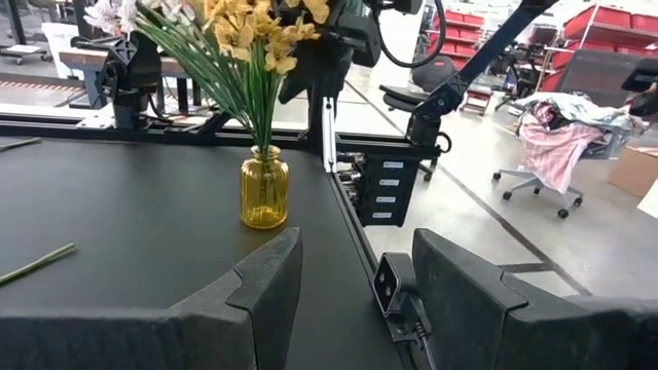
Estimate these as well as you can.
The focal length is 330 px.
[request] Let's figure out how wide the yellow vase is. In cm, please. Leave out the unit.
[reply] 5.8
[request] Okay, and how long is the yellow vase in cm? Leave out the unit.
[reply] 9.3
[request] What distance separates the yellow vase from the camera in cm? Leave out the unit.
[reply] 39.5
